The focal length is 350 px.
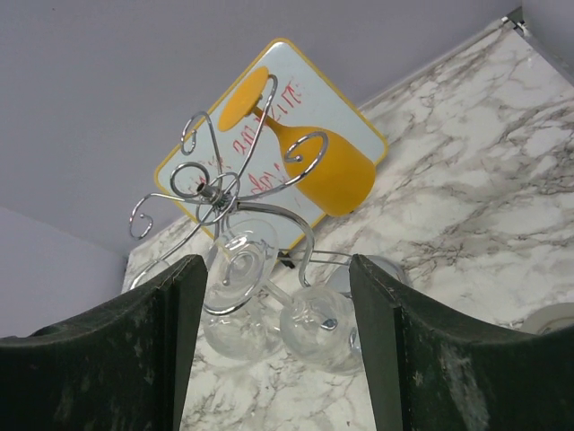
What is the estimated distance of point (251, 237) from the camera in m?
0.253

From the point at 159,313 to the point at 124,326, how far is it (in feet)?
0.062

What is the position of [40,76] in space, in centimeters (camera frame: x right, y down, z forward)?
(-46.0, -26.1, 64.1)

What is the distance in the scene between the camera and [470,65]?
2.094 ft

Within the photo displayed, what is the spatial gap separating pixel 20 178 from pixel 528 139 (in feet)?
3.427

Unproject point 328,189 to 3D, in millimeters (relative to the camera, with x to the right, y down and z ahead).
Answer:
(42, -31, 376)

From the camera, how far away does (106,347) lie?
2.79 inches

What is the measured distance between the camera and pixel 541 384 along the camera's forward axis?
0.040 m

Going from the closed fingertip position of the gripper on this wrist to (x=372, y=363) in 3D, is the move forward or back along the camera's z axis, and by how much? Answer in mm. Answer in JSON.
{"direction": "back", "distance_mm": 40}

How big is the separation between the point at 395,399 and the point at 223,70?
2.279ft

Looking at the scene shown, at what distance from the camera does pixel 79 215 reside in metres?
0.956

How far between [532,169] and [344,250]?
0.988ft

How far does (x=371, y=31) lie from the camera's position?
0.653 meters

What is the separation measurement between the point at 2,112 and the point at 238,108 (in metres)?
0.640

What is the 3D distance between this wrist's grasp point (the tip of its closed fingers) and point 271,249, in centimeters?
9.2

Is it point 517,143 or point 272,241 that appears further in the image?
point 517,143

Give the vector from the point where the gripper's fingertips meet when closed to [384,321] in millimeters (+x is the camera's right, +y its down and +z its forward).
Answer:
(31, 8, -55)

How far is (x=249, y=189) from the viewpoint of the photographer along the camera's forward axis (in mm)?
643

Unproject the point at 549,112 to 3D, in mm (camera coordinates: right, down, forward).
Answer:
(382, -155, 510)

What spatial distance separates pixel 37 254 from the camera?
91.4 centimetres

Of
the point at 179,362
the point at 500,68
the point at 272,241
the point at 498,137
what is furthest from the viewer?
the point at 500,68

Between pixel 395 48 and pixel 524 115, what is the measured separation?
277 millimetres

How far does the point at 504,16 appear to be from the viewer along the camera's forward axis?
0.653 metres

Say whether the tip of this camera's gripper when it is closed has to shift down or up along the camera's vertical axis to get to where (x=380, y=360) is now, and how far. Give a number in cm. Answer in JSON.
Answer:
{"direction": "down", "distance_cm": 2.1}

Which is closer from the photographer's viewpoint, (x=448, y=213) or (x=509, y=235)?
(x=509, y=235)

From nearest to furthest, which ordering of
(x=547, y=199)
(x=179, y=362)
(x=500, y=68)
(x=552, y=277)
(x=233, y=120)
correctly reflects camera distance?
(x=179, y=362), (x=233, y=120), (x=552, y=277), (x=547, y=199), (x=500, y=68)

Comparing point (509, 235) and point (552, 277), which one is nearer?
point (552, 277)
